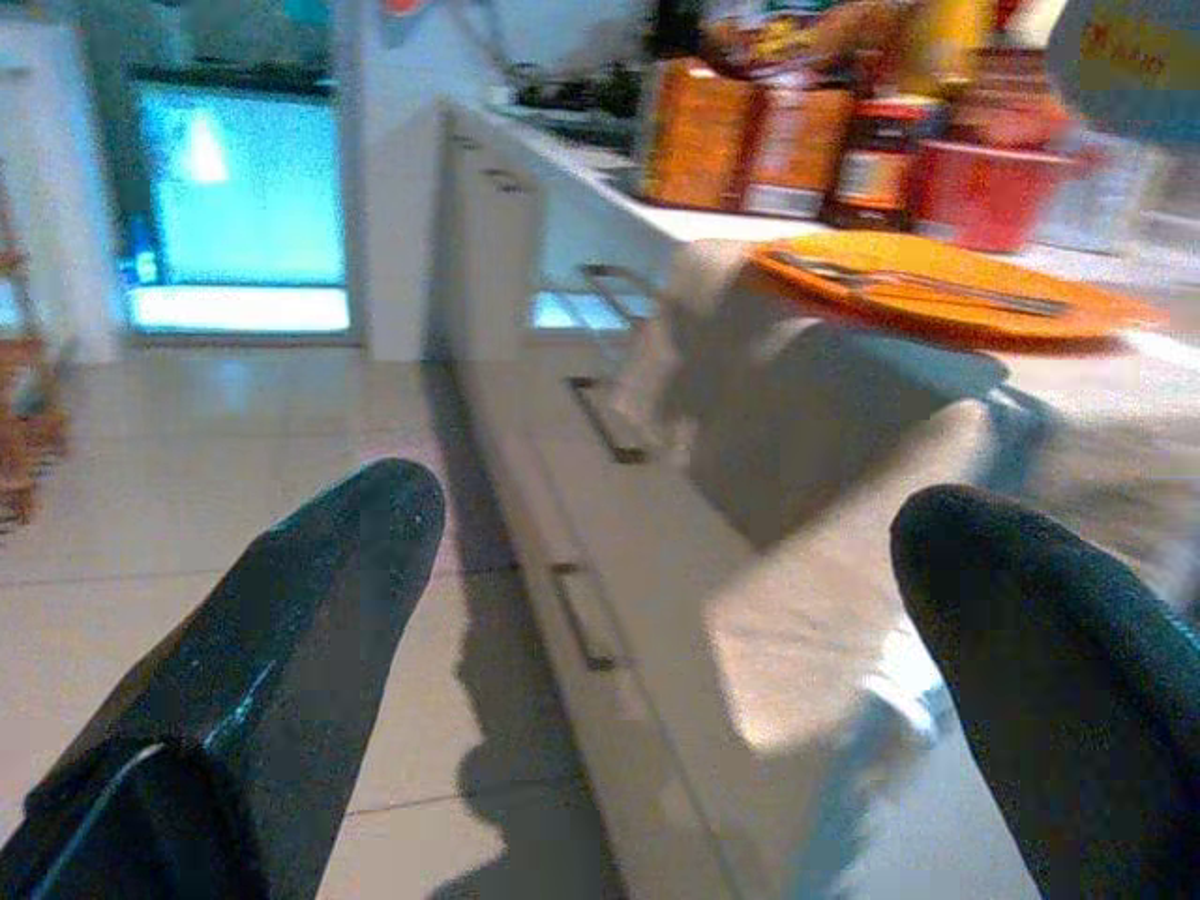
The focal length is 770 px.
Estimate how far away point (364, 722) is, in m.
0.080
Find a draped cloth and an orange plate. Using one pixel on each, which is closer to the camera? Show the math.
Draped cloth: pixel (825, 404), depth ≈ 37.2 cm
Orange plate: pixel (938, 291), depth ≈ 43.5 cm
Depths: 37.2 < 43.5
Answer: draped cloth
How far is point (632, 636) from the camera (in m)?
0.705
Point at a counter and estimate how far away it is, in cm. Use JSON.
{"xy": [1122, 383], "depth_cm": 35.3}
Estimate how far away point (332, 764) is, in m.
0.071
